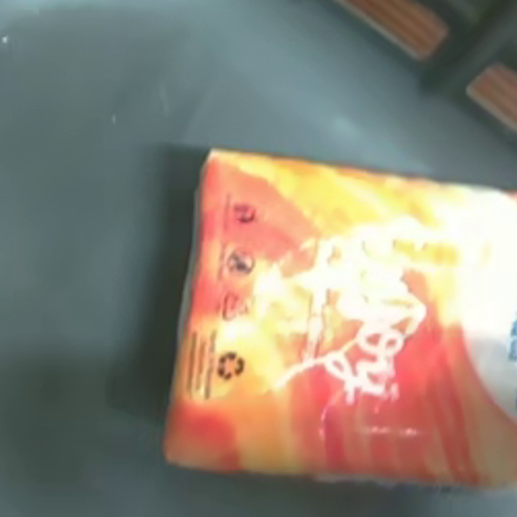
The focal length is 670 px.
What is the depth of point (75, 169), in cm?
14.9
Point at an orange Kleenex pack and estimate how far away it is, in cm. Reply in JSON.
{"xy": [392, 324], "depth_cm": 10.5}
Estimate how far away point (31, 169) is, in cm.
14.8
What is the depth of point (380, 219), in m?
0.109
